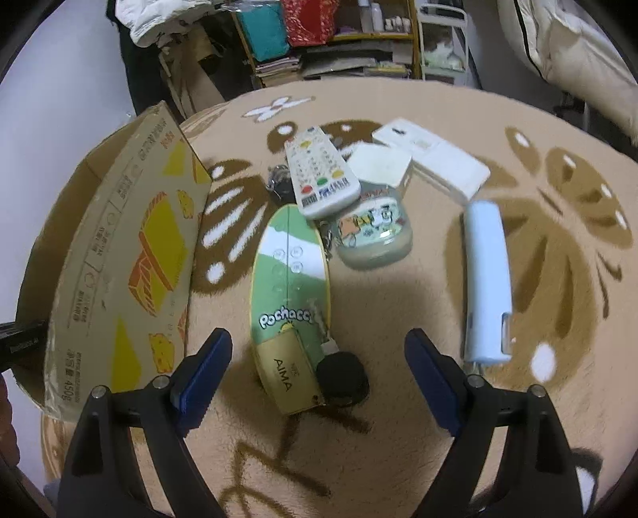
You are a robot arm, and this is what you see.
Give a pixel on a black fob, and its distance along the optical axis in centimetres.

column 343, row 379, 11.9 cm

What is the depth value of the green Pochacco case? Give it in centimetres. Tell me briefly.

Maybe 16.2 cm.

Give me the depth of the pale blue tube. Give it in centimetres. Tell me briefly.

About 12.0 cm.

